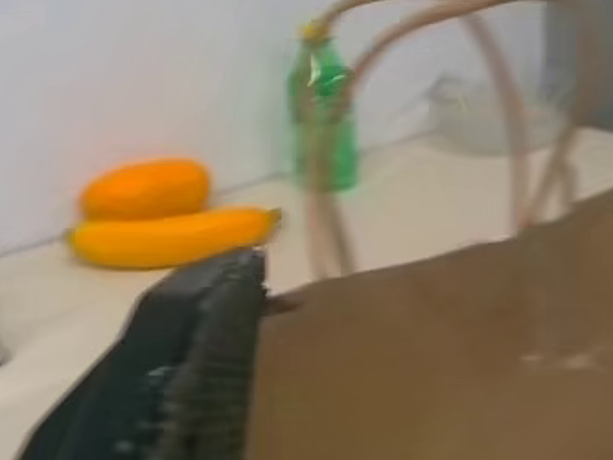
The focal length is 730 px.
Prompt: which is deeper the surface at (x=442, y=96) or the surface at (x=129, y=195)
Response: surface at (x=442, y=96)

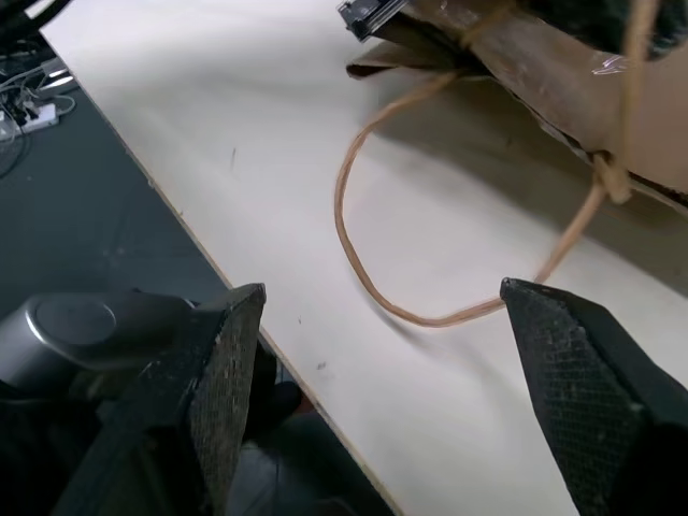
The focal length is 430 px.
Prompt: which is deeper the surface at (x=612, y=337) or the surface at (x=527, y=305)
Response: surface at (x=527, y=305)

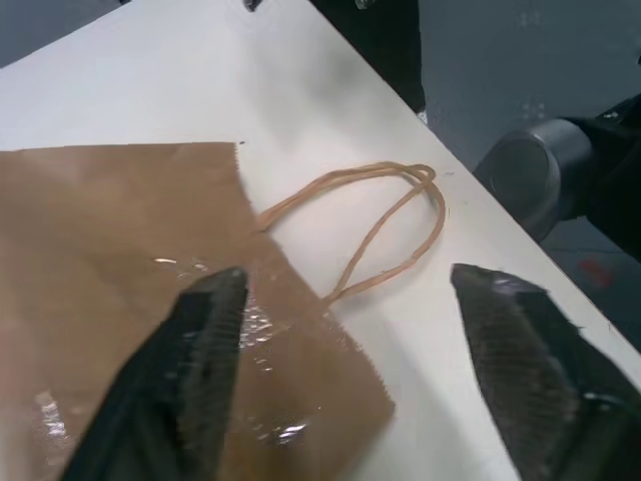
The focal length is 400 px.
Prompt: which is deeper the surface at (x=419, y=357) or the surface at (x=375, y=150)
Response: surface at (x=375, y=150)

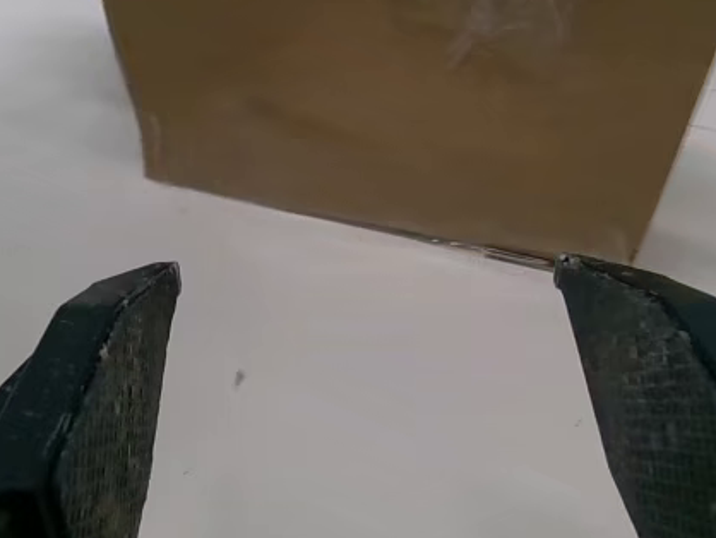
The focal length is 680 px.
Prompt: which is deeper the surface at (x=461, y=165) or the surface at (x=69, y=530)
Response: surface at (x=461, y=165)

